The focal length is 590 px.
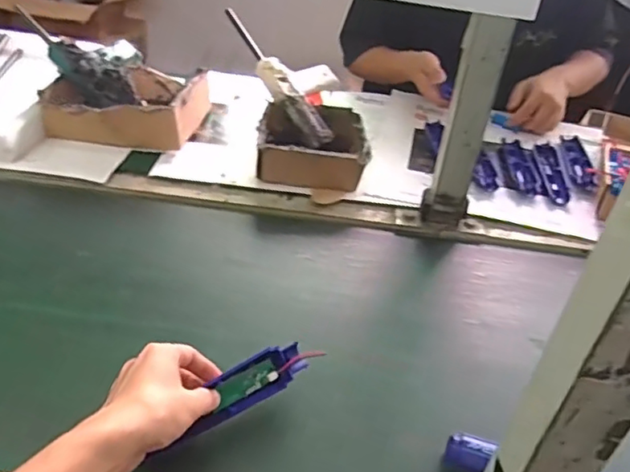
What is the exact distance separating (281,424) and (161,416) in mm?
142

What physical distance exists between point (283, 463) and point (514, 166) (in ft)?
2.000

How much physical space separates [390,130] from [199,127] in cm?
32.2

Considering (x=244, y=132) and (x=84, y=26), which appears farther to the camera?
(x=84, y=26)

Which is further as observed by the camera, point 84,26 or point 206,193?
point 84,26

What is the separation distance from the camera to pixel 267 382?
53.6 cm

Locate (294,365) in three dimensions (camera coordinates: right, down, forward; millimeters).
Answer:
(-19, 121, 547)

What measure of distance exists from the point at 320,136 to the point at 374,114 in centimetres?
21.9

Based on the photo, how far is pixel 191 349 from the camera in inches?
19.81

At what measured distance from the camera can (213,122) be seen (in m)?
1.001

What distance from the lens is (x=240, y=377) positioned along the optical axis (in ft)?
1.737

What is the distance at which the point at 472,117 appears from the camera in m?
0.691

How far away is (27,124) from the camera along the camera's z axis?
0.828 meters

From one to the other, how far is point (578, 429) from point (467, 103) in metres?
0.459

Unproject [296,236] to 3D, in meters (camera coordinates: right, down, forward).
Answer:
(-0.024, 0.001, 0.784)

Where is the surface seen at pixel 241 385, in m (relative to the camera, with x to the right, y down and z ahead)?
(-0.066, 0.135, 0.528)

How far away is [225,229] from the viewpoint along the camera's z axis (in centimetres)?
76.3

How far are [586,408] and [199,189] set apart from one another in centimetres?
62.0

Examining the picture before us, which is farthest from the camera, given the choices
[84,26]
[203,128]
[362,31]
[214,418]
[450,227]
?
[84,26]

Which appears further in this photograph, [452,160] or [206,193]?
[206,193]

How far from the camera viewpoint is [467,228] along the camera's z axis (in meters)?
0.789

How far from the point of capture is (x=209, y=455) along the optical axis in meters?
0.499

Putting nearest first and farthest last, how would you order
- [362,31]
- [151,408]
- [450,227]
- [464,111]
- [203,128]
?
1. [151,408]
2. [464,111]
3. [450,227]
4. [203,128]
5. [362,31]
